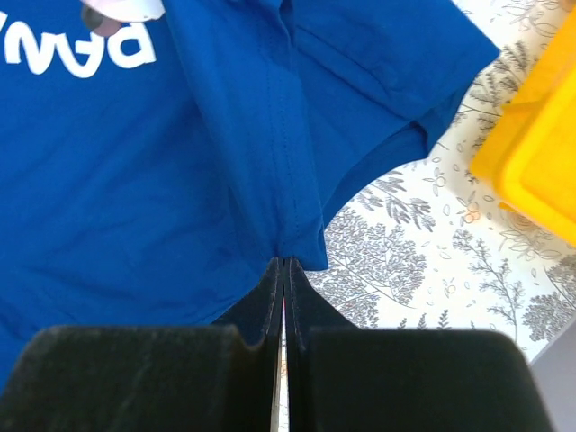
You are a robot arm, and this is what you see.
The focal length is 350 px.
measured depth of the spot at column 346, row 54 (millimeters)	234
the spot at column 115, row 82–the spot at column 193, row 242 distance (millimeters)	121
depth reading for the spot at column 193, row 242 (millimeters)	264
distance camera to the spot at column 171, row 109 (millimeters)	239
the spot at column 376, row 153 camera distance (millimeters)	255
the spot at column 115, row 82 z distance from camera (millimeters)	232
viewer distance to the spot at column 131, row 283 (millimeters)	266
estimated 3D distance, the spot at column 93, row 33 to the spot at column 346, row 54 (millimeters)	164
